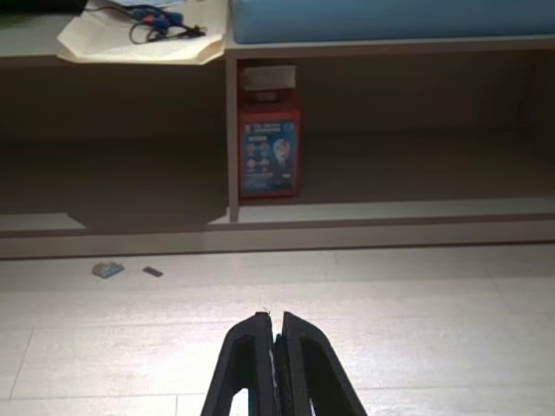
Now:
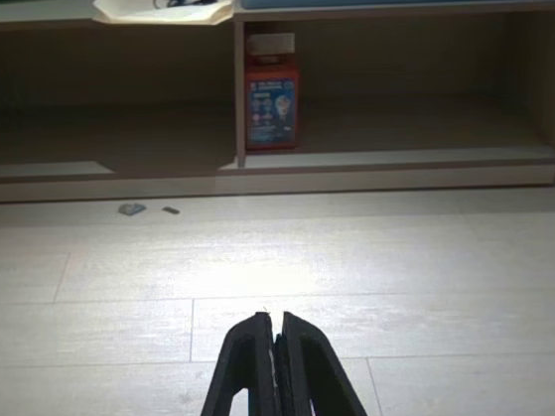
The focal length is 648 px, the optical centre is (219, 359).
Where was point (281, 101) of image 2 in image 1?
[280, 146]
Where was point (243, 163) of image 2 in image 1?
[236, 216]
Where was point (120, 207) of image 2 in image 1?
[94, 266]
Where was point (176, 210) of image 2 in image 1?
[158, 272]
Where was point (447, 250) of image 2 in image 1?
[475, 328]
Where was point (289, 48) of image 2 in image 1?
[289, 82]
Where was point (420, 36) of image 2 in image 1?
[435, 65]
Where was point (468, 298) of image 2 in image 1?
[505, 394]
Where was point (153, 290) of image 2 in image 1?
[129, 381]
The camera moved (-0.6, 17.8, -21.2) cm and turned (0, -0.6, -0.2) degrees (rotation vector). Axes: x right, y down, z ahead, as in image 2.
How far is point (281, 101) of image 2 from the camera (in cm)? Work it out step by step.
Match in image 1: (280, 146)
Lens distortion: small
Without the rotation = (280, 146) rotated by (0, 0.6, 0.2) degrees = (288, 146)
Parallax in y = 146 - 101 = 45 px
Pixels from centre = 146 - 359 = -213 px
Depth = (focal length * move down - pixels from centre * move ahead) / parallax = (648 * 17.8 - (-213) * (-21.2)) / 45 = (11534.4 - 4515.6) / 45 = 7018.8 / 45 = 156.0 cm
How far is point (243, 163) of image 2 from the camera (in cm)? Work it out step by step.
Match in image 1: (236, 216)
Lens distortion: small
Without the rotation = (236, 216) rotated by (0, 0.6, 0.2) degrees = (243, 216)
Parallax in y = 216 - 163 = 53 px
Pixels from centre = 216 - 359 = -143 px
Depth = (focal length * move down - pixels from centre * move ahead) / parallax = (648 * 17.8 - (-143) * (-21.2)) / 53 = (11534.4 - 3031.6) / 53 = 8502.8 / 53 = 160.4 cm
